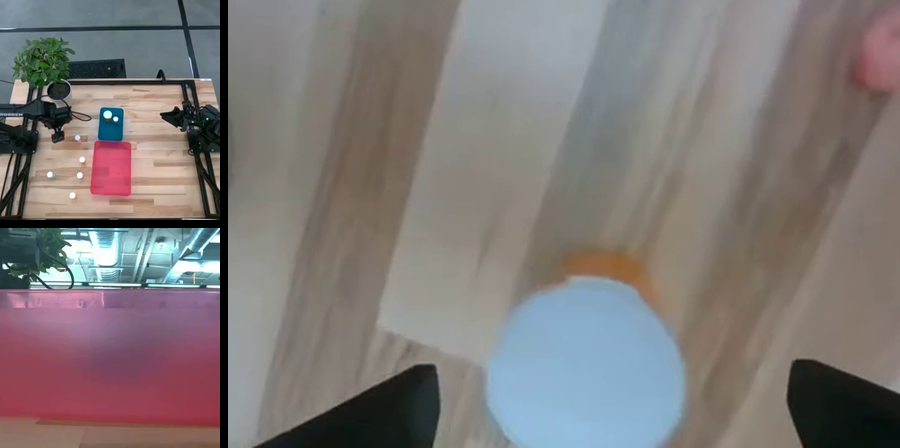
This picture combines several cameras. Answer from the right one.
Relative to the jaws, the side-to-side position of the orange-bodied bottle seen at (585, 373) is 0.5 cm left.
From the viewpoint of this photo, the orange-bodied bottle seen at (585, 373) is 11.3 cm away.
